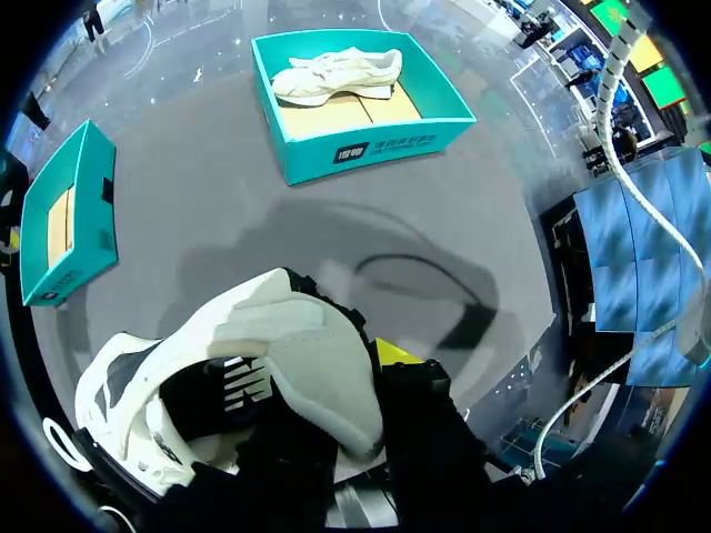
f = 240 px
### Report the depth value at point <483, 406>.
Approx. 53.5 inches.

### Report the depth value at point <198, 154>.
Approx. 14.0 inches.

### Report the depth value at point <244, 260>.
Approx. 14.4 inches.

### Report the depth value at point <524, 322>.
Approx. 20.8 inches.

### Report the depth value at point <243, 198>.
Approx. 14.8 inches.

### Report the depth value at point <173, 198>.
Approx. 13.2 inches.

